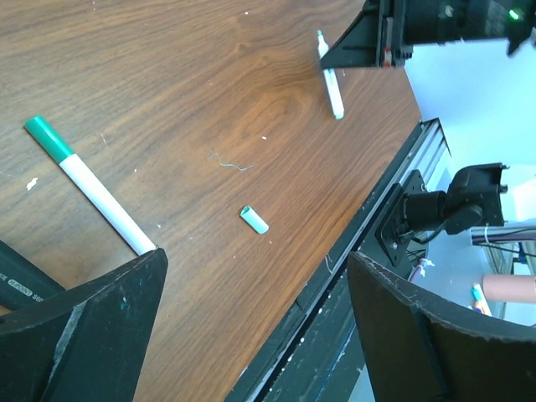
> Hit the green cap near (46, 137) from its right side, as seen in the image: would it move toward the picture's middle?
no
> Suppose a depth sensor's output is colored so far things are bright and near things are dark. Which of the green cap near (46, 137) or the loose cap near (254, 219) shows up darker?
the green cap
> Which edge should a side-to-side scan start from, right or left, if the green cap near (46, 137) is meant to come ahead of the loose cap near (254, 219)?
left
